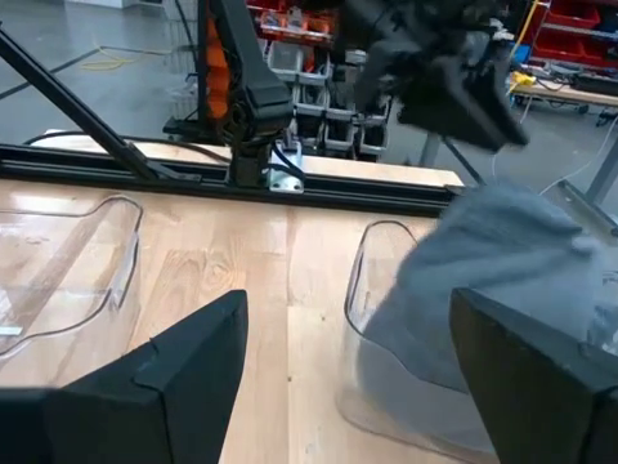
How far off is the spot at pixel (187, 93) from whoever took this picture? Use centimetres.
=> Roughly 276.4 cm from the viewpoint.
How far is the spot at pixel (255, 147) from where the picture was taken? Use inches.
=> Depth: 22.5 in.
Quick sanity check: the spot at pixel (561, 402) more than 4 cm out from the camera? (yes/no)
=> Yes
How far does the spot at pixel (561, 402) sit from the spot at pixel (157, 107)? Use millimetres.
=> Close to 3343 mm.
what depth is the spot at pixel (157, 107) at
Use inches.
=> Looks like 120.2 in.
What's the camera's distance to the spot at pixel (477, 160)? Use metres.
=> Looks like 3.168 m.
